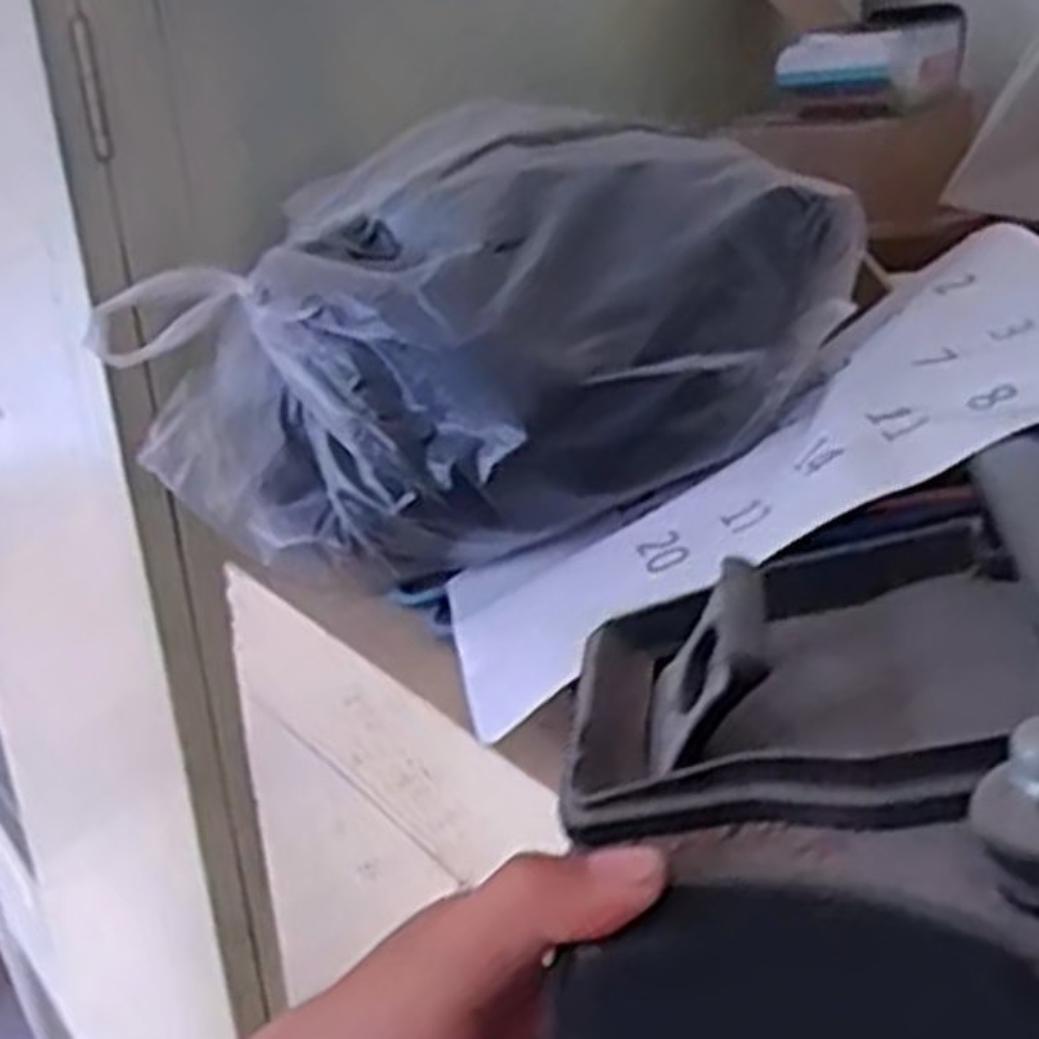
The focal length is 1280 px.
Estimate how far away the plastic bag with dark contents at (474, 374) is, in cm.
56.1
